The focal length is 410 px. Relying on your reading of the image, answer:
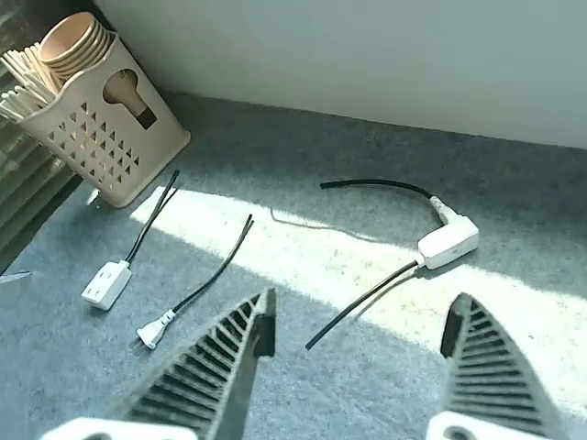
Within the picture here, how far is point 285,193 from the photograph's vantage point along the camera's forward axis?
17.80 inches

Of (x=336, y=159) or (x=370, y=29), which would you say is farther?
(x=336, y=159)

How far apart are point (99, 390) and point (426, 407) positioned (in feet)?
0.986

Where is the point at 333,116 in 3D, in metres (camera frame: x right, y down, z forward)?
(0.036, -0.123, 0.491)

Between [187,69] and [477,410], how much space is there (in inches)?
22.44

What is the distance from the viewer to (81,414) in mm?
389

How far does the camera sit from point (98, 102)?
450mm

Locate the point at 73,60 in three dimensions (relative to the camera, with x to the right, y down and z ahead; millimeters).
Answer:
(-238, -165, 431)

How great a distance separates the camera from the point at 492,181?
0.380 m

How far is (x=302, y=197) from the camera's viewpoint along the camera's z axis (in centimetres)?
44.1

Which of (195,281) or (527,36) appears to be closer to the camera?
(527,36)

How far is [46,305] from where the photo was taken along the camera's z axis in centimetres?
47.7

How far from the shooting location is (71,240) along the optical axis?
0.523 meters

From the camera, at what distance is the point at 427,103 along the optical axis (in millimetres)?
411

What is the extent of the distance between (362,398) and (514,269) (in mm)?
159

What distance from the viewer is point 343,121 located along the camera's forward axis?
0.481m

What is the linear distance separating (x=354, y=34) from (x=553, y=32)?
0.163 metres

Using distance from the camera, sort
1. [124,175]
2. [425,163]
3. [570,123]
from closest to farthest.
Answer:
[570,123] < [425,163] < [124,175]

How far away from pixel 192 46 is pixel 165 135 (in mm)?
115

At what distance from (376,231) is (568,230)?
15.6 cm

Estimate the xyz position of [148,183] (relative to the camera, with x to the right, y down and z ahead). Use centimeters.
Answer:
(-20.0, -4.7, 53.4)

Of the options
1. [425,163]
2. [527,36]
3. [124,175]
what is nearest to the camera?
[527,36]

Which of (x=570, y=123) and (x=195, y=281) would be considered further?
(x=195, y=281)
